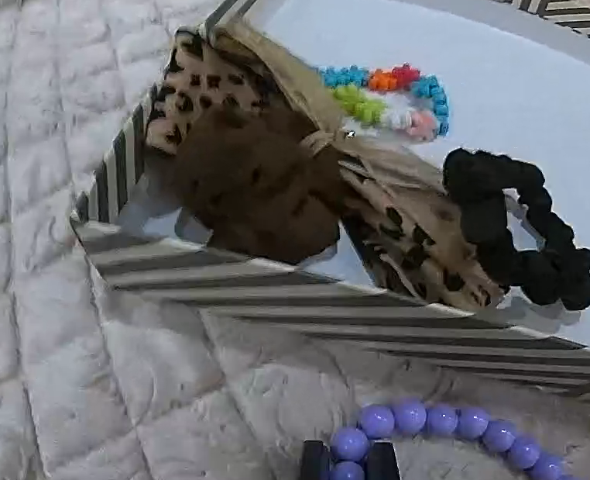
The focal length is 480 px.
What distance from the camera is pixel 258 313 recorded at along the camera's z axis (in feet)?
0.432

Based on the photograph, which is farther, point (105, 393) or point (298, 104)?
point (298, 104)

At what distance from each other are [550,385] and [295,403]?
7.5 cm

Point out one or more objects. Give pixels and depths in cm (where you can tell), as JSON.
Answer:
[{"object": "purple bead bracelet", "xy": [505, 450]}, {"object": "striped tray", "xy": [427, 335], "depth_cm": 11.5}]

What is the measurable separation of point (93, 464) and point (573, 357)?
130 millimetres

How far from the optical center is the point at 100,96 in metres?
0.210

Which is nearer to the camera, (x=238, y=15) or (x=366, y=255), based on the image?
(x=366, y=255)

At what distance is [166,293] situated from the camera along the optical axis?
0.449 ft

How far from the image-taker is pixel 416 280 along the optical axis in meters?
0.138

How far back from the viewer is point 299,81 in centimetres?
15.3

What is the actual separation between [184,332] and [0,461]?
7.0cm

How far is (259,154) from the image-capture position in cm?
10.9

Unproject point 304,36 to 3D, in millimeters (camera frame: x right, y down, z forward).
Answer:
(3, -104, 227)

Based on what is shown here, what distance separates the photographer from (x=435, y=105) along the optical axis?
0.620ft

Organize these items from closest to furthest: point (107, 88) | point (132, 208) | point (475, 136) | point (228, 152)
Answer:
point (228, 152) < point (132, 208) < point (475, 136) < point (107, 88)

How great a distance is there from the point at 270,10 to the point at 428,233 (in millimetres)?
163

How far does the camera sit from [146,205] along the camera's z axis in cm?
14.9

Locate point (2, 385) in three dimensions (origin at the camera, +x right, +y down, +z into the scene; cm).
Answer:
(-9.3, 3.9, 12.5)
